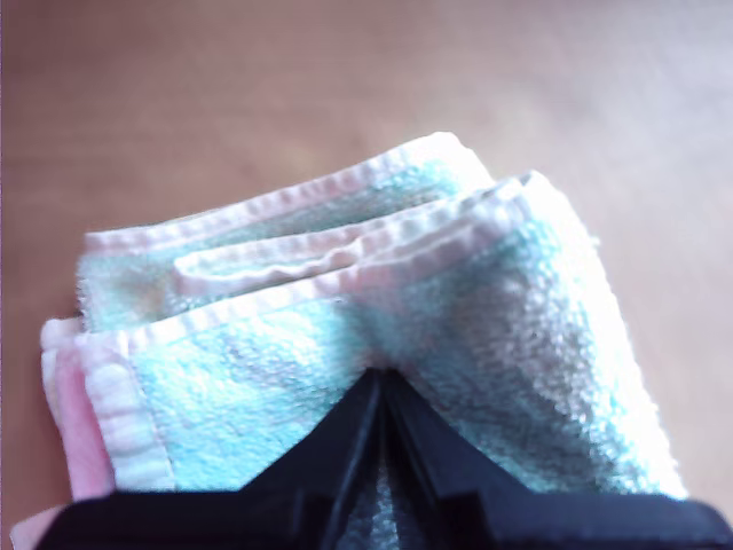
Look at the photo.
Work out how far the surface at (613, 242) is from the tea towel seen at (458, 298). (Unit: inches)
Answer:
2.1 inches
Quick one: how much further out is the surface at (613, 242) than the tea towel seen at (458, 298), in inches?
Answer:
1.0 inches
For the log: distance between the surface at (32, 236) and the surface at (46, 490), in inches?
Answer:
2.8 inches
Need depth of the surface at (32, 236) from the camera. (Unit: inches)
Answer:
5.8 inches
Judge whether the surface at (250, 214) lies more than 10 inches away from the camera. Reply YES or NO.
Answer:
NO
Is the surface at (328, 219) more distant from the camera than 10 inches? Reply YES or NO.
Answer:
NO
I'm trying to tell which is farther from the camera, the surface at (124, 374) or the surface at (49, 56).
Answer:
the surface at (49, 56)
Would the surface at (46, 490) be more than 3 inches from the camera in this shot? Reply YES or NO.
Answer:
YES
